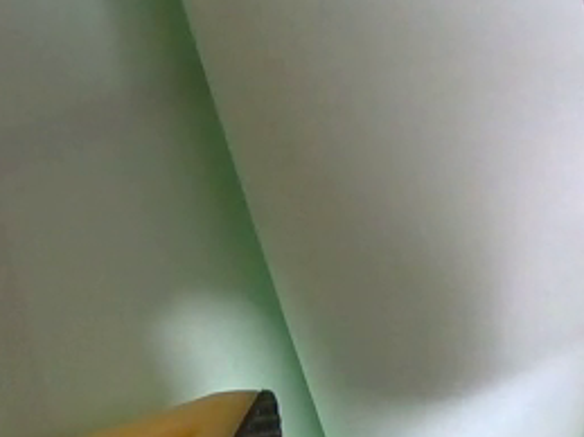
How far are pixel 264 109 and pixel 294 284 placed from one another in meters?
0.019

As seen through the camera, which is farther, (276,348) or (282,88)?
(276,348)

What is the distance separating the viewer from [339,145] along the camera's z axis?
86mm

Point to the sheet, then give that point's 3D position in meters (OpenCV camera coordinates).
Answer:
[382,82], at (0.009, -0.013, 0.084)

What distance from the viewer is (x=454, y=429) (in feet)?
0.322

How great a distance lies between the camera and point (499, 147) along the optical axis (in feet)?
0.281

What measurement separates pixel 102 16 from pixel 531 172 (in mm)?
44

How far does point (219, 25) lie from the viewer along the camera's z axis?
85 millimetres

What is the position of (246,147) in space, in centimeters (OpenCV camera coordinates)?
(-0.4, -0.7, 9.0)

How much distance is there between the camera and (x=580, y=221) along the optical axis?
9.0 cm

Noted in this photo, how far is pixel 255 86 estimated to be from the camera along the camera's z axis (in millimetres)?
87

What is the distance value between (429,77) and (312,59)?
1.1cm

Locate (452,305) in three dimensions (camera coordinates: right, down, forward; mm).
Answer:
(16, 9, 91)

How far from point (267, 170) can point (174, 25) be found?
0.060ft

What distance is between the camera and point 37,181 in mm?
85

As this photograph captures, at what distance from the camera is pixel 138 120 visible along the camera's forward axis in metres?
0.092

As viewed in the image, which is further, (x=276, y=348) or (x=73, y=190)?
(x=276, y=348)

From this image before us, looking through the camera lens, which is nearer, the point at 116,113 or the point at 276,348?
the point at 116,113
